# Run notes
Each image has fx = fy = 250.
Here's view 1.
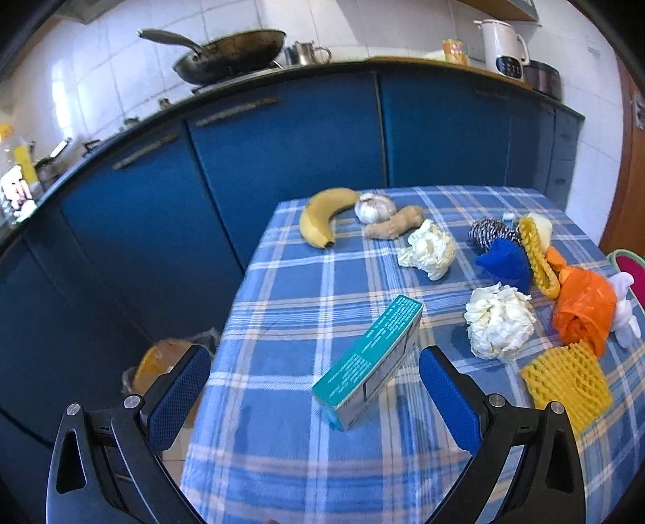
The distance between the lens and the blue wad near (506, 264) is seventeen centimetres.
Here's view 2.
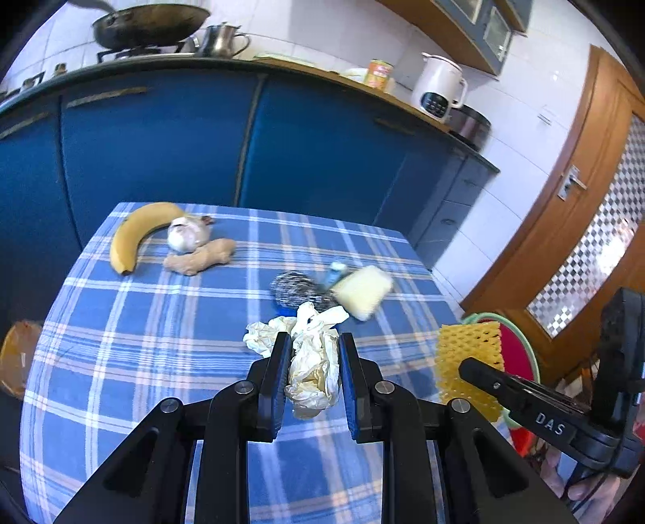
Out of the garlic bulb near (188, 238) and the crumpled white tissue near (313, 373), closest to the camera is the crumpled white tissue.
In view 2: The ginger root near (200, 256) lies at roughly twenty-six centimetres from the camera.
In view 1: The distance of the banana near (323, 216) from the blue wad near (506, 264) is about twenty-three centimetres.
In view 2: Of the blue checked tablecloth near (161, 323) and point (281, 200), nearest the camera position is the blue checked tablecloth near (161, 323).
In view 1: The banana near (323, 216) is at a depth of thirty-two centimetres.
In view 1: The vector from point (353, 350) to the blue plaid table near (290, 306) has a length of eleven centimetres.
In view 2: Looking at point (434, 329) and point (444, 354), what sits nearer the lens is point (444, 354).
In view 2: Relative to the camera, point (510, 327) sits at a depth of forty-one centimetres.
